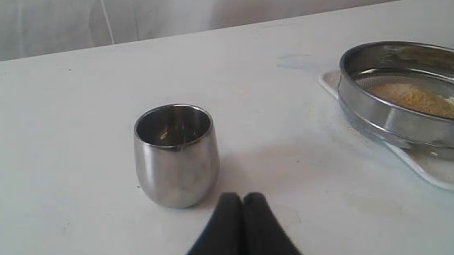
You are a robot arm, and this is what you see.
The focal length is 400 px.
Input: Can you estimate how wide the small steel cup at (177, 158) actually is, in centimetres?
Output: 7.0 centimetres
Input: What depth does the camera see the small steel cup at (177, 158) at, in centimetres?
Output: 31.5 centimetres
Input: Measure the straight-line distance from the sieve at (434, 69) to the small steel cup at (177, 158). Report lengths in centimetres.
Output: 40.3 centimetres
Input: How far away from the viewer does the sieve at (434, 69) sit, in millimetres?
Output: 546 millimetres
